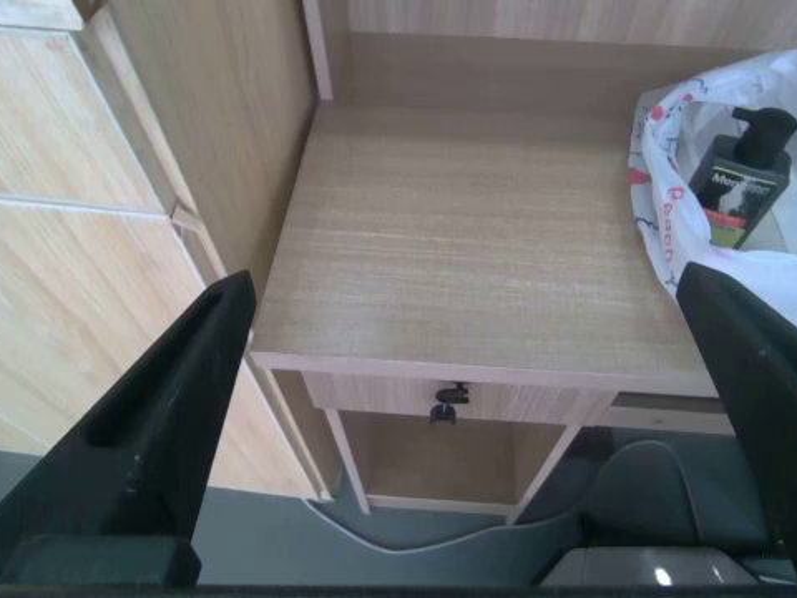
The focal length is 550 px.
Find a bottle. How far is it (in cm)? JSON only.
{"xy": [739, 181], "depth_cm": 44.6}
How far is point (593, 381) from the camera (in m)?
0.449
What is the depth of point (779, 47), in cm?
69.2
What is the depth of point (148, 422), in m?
0.088
